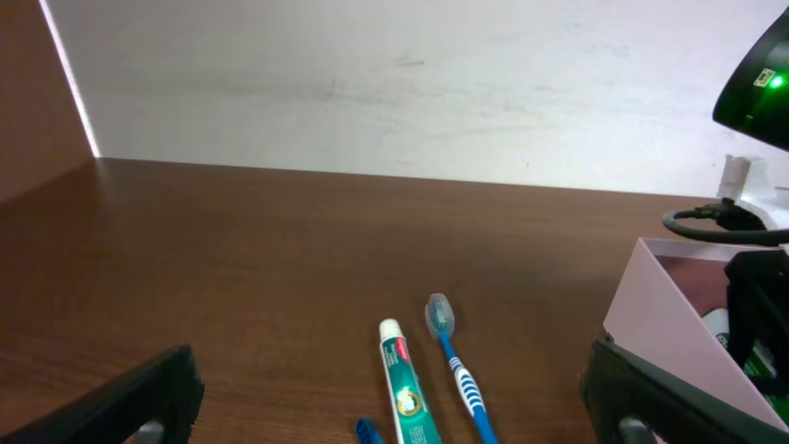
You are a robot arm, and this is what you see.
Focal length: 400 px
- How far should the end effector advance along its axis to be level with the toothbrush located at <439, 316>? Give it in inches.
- about 7.5 in
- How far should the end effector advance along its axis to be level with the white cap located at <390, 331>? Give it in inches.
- about 6.7 in
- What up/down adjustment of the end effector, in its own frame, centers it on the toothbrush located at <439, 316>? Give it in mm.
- 141 mm down
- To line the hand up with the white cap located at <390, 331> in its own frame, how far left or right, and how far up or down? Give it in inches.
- 0.1 in left, 5.5 in down
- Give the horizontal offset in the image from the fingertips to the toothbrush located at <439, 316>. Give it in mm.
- 37 mm right
